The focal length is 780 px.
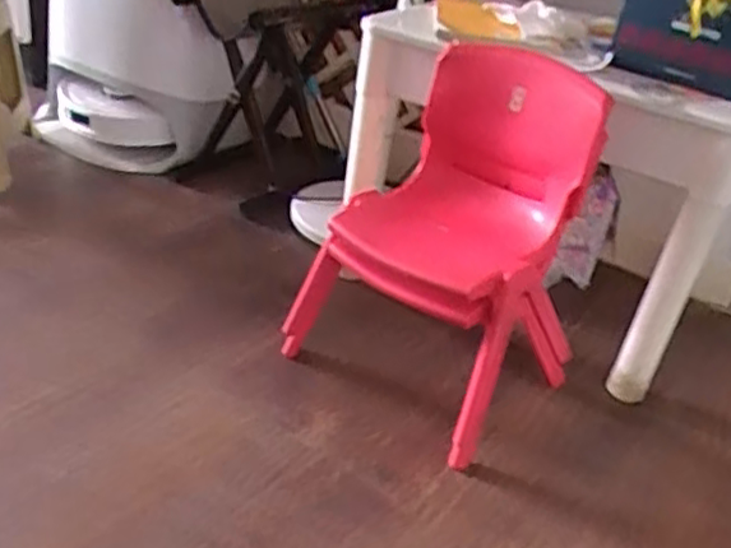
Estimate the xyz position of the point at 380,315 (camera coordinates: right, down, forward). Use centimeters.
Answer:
(2.5, 6.9, 130.4)

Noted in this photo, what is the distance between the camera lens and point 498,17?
3.792ft

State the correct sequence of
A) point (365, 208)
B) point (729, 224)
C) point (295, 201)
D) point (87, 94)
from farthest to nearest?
1. point (87, 94)
2. point (295, 201)
3. point (729, 224)
4. point (365, 208)

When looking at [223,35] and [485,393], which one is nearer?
[485,393]

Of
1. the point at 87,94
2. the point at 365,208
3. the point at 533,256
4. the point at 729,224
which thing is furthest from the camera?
the point at 87,94

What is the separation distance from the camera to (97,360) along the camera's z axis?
44.48 inches

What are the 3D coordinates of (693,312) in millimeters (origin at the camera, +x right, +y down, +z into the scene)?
(554, 66, 1358)

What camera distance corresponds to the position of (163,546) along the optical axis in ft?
2.771

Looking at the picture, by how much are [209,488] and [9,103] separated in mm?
1702

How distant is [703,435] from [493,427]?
12.34 inches

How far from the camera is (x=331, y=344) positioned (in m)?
1.202

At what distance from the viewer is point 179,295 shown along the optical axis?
1360 millimetres

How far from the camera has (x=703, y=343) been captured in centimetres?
128.2

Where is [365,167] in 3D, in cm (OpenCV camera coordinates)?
(0.0, -18.3, 135.0)

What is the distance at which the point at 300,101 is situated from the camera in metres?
1.911

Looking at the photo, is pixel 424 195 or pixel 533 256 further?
pixel 424 195

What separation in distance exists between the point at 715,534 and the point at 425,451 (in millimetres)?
357

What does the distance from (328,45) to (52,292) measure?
792mm

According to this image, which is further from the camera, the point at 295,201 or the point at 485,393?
the point at 295,201

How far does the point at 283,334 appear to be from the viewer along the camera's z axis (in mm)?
1187

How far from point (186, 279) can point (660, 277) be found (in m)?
0.797

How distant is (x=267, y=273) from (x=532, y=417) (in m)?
0.576

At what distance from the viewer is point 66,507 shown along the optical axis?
2.880 feet
